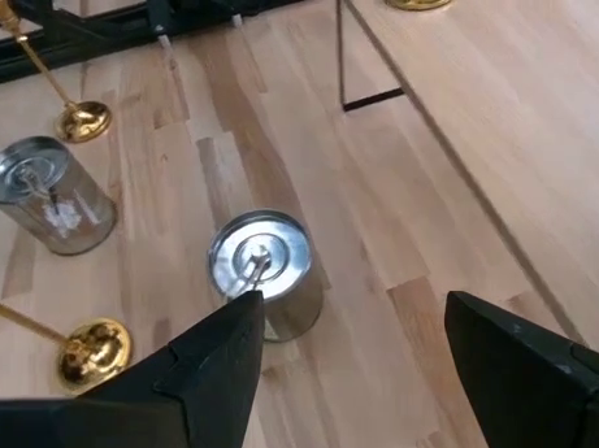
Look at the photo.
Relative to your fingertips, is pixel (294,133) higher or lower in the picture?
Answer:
higher
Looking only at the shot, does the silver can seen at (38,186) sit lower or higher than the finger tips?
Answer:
higher
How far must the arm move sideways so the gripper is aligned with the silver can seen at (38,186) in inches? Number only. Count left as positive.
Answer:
+9.9
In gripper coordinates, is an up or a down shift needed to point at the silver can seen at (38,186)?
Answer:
down
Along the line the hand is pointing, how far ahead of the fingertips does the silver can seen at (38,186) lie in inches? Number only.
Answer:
9.7
